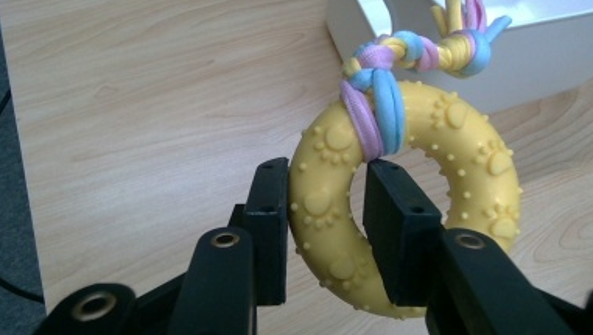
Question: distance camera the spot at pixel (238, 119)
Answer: Approx. 0.311 m.

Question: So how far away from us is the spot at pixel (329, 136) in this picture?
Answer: Approx. 0.082 m.

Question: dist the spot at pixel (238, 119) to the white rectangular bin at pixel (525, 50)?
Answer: Approx. 0.227 m.

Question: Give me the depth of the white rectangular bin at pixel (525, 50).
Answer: Approx. 0.231 m.

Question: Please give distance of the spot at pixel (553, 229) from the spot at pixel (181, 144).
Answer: Approx. 0.340 m.

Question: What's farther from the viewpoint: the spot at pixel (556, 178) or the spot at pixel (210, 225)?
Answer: The spot at pixel (556, 178).

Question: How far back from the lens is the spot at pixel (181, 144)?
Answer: Approx. 0.296 m.

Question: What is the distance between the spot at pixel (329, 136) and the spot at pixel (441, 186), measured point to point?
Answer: Approx. 0.256 m.

